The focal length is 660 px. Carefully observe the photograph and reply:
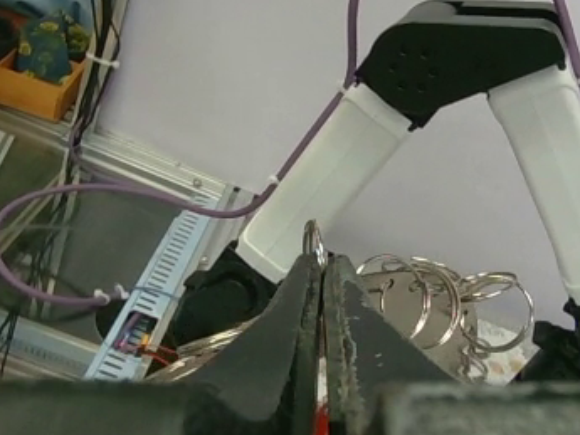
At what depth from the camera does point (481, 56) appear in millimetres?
415

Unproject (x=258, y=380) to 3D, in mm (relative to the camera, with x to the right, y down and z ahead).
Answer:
(-4, 19, 80)

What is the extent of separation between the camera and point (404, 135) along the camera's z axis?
1.539ft

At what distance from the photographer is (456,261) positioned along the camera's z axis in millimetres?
935

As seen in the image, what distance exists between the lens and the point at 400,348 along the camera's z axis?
0.091 metres

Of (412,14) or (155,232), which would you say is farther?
(155,232)

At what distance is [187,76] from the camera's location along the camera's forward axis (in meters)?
0.853

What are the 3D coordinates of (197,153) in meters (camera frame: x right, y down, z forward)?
(-0.126, -0.088, 0.911)

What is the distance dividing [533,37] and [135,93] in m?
0.598

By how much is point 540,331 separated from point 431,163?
37.1cm

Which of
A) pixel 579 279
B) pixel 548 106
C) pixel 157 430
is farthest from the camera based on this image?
pixel 579 279

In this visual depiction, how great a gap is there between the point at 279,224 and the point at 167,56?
1.305 feet

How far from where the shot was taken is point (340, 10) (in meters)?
0.777

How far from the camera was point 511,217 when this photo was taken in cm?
88.4

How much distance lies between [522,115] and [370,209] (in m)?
0.489

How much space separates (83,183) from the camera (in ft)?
2.745

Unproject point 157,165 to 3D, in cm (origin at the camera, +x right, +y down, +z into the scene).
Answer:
(-17.9, -7.1, 90.2)

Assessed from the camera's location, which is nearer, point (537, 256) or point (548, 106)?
point (548, 106)

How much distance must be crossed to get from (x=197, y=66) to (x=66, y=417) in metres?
0.841

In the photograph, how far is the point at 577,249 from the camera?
0.453 metres

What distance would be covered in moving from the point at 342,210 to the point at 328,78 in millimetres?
348

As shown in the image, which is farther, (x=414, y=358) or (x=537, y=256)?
(x=537, y=256)

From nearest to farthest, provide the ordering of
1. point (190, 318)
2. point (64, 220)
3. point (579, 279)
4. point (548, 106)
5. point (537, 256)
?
point (548, 106) → point (579, 279) → point (190, 318) → point (64, 220) → point (537, 256)
